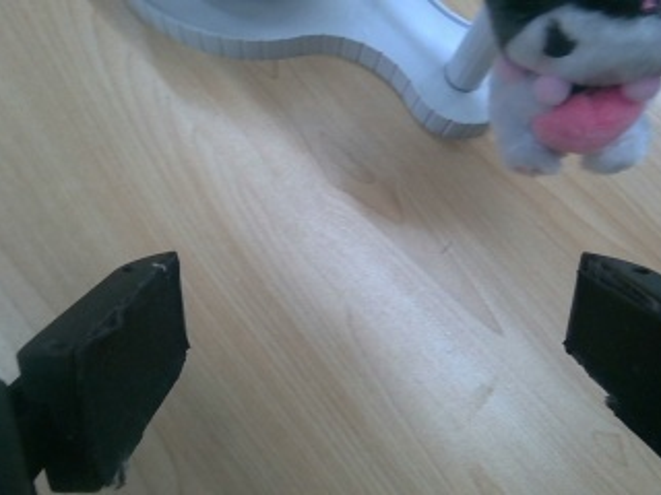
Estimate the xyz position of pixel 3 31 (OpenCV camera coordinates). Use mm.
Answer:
(-166, -109, 227)

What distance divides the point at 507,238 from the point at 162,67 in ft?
0.647

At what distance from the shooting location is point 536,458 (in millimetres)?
207

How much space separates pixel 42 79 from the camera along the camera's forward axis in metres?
0.224

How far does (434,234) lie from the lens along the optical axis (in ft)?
0.736

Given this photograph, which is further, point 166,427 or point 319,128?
point 319,128

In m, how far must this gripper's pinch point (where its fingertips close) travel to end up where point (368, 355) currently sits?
0.107

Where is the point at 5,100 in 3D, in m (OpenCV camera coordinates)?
(-0.159, -0.072, 0.220)

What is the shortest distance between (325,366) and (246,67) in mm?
157

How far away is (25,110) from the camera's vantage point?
22.0 cm

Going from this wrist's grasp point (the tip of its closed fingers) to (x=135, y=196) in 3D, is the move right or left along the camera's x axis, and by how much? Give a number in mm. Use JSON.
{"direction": "left", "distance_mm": 104}

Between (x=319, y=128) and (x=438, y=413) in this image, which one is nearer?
(x=438, y=413)

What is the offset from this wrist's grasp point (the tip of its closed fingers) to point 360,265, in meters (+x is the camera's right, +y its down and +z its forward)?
(0.004, 0.000, 0.106)

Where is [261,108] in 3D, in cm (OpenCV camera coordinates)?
(-3.5, -7.1, 23.0)

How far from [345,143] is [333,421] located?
0.445 ft

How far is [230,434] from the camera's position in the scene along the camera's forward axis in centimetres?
19.9

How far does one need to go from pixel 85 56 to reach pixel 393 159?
166 millimetres

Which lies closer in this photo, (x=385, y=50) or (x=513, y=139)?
(x=513, y=139)

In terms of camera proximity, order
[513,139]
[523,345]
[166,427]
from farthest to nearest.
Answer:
[523,345]
[166,427]
[513,139]

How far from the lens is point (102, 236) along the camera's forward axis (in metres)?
0.210

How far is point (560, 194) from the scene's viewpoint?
0.235 metres

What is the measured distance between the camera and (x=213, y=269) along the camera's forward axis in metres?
0.212

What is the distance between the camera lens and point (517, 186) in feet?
0.767

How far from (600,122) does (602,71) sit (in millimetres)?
21

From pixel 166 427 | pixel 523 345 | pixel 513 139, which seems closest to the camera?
pixel 513 139

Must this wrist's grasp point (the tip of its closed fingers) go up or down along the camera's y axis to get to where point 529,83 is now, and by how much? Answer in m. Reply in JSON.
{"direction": "up", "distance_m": 0.059}
